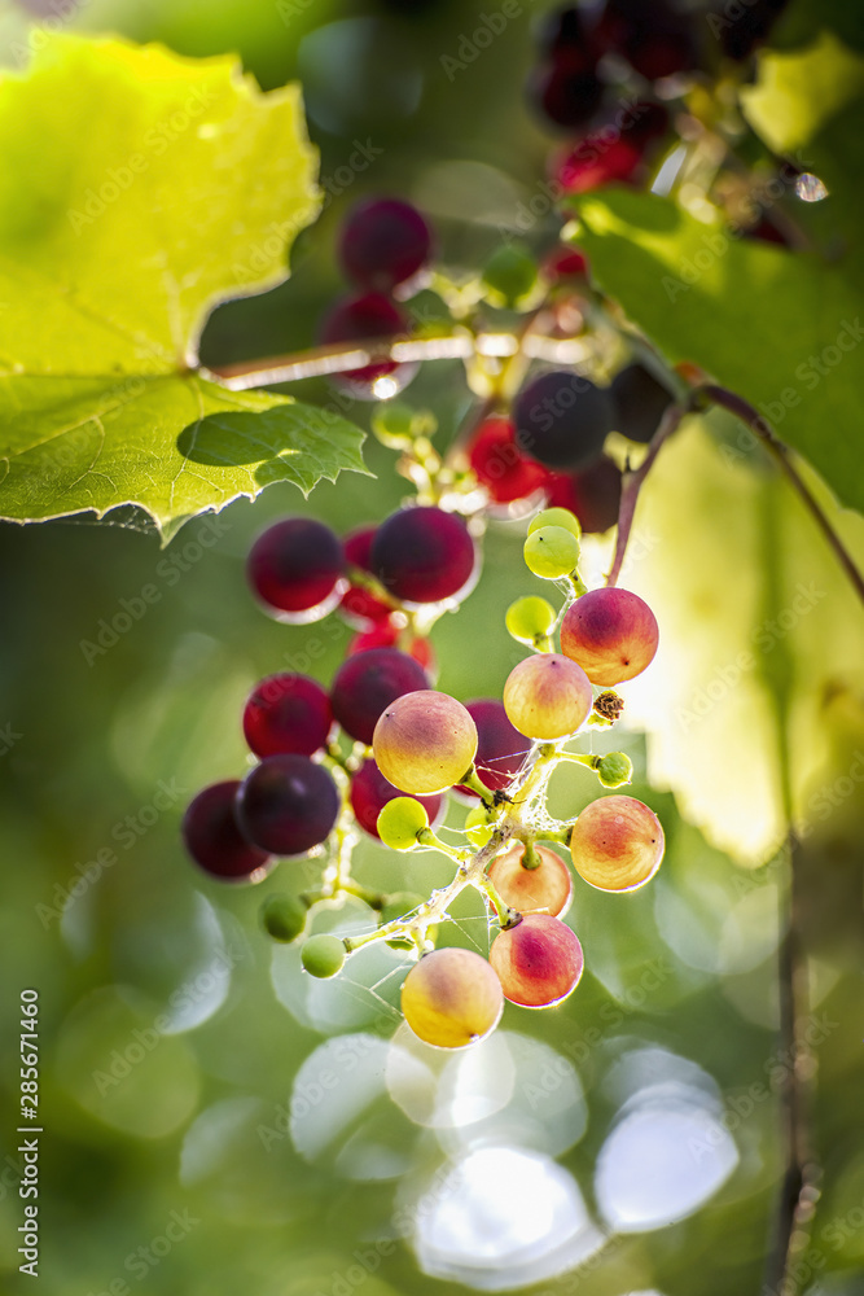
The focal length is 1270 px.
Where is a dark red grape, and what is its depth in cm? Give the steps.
Location: (424, 555)
Opposite edges: (372, 546), (476, 565)
Size in the image = sqrt((476 - 372)^2 + (565 - 546)^2) = 106 px
Physical size ≈ 1.6 cm
Distance from the camera = focal length * physical size / size in the image = 1270 * 1.6 / 106 = 19.2 cm
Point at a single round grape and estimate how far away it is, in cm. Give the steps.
Location: (286, 805)
Opposite edges: (237, 821), (336, 789)
Size in the image = sqrt((336 - 237)^2 + (821 - 789)^2) = 104 px
Physical size ≈ 1.5 cm
Distance from the camera = focal length * physical size / size in the image = 1270 * 1.5 / 104 = 18.3 cm
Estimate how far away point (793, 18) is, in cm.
23.3
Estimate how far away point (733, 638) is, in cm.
26.5
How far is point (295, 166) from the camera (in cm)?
21.8
